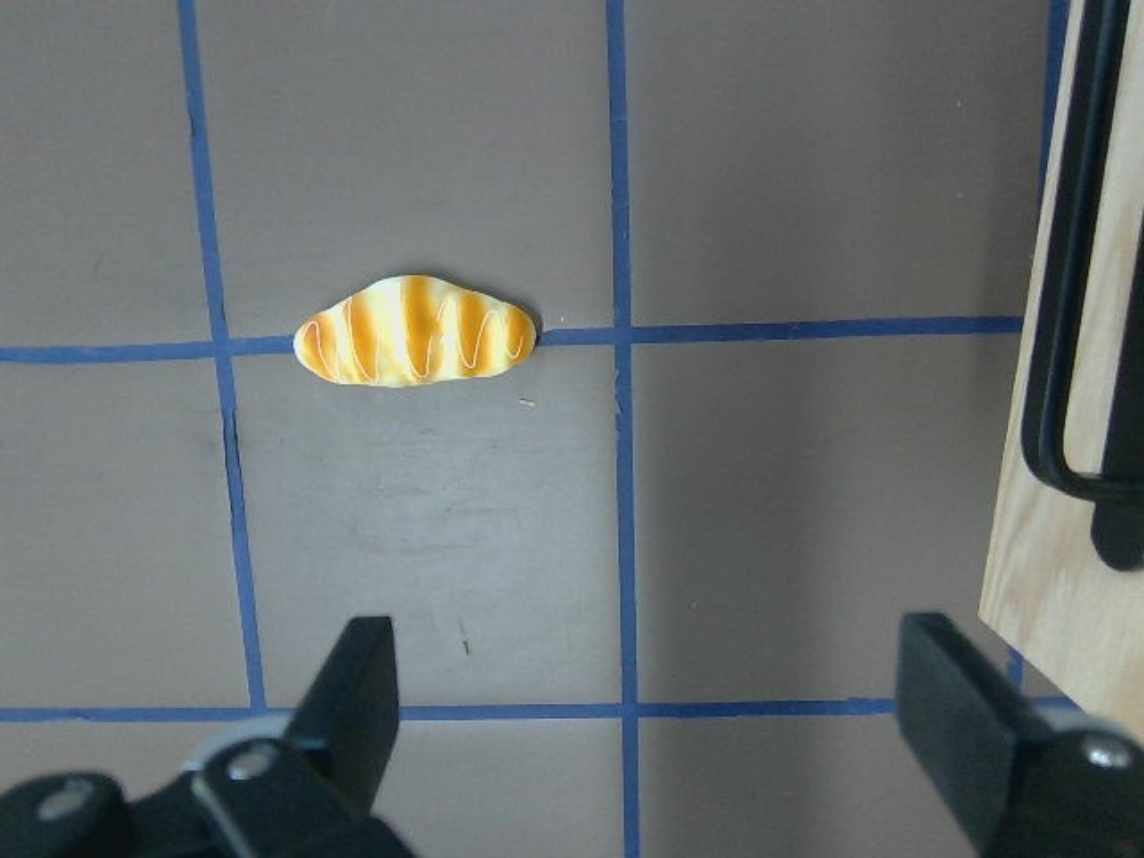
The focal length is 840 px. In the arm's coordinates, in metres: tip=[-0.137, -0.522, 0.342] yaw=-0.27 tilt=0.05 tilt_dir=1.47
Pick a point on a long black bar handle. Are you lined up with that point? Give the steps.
Long black bar handle: pixel (1043, 383)
Where the gripper would land: (624, 403)
Offset right in the image ≈ 0.128 m
Offset up in the image ≈ 0.033 m
Image right, in the arm's axes = (cos(yaw), sin(yaw)) = (cos(-0.27), sin(-0.27)) = (0.964, -0.267)
Image up, in the arm's axes = (-sin(yaw), cos(yaw)) = (0.267, 0.964)
Move = offset right × image right + offset up × image up = 0.128 × (0.964, -0.267) + 0.033 × (0.267, 0.964) = (0.132, -0.002) m
Goal = tip + move = (-0.137, -0.522) + (0.132, -0.002) = (-0.005, -0.524) m
Distance to move = √(0.132² + (-0.002)²) = 0.132 m
Lined up (within 0.02 m)? 0.132 ≥ 0.02, so no
